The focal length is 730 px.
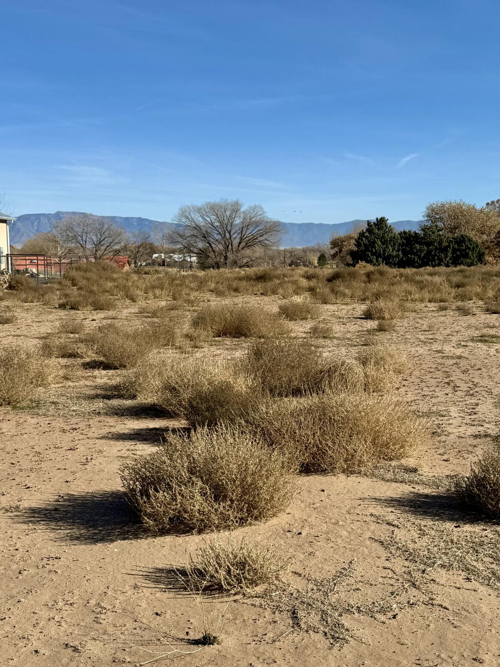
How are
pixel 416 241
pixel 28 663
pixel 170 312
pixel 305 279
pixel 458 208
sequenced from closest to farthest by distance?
pixel 28 663, pixel 170 312, pixel 305 279, pixel 416 241, pixel 458 208

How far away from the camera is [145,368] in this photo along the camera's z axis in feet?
33.3

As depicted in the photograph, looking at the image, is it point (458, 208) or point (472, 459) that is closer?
point (472, 459)

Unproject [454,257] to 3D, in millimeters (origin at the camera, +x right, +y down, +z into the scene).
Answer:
(15300, -5662, 54810)

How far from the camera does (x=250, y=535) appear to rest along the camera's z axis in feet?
16.5

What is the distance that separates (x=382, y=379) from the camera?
9.78 metres

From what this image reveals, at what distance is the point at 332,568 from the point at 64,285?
1208 inches

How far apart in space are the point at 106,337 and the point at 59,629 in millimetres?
8913

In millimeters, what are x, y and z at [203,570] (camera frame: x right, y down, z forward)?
(-273, 1397, 4290)

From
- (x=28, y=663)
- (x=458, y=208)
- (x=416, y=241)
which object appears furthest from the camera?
(x=458, y=208)

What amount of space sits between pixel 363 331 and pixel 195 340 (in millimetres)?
4647

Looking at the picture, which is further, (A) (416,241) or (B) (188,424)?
(A) (416,241)

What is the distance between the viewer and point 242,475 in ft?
17.1

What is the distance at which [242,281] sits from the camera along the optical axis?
114ft

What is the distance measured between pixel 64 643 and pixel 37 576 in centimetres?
86

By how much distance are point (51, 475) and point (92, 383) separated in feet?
14.9

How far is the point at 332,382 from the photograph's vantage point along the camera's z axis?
7546 millimetres

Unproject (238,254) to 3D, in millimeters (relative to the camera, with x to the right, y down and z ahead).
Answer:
(-1153, -8399, 78208)

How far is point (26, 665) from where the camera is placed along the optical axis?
3.53 metres

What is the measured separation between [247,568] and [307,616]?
469 millimetres

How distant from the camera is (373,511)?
5442mm

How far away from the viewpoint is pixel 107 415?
886 cm

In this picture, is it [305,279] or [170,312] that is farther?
[305,279]
